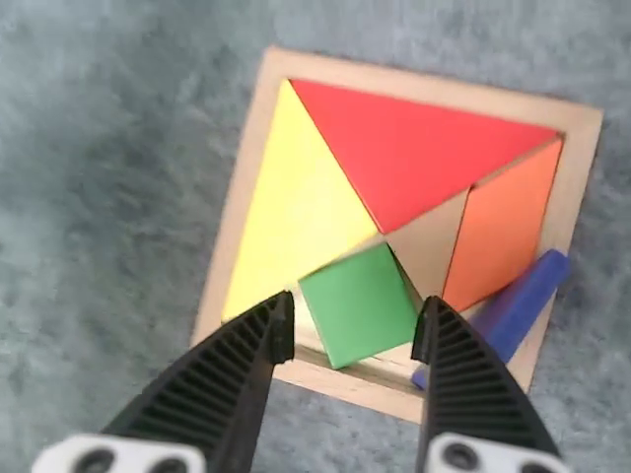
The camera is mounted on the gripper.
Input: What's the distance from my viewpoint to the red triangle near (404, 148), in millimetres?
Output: 167 mm
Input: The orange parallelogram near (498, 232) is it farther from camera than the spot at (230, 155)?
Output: No
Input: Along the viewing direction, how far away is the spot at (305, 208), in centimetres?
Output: 17.5 cm
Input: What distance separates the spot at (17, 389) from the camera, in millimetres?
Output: 213 mm
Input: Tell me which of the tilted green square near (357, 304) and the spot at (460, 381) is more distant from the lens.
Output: The tilted green square near (357, 304)
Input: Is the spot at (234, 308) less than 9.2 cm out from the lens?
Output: No
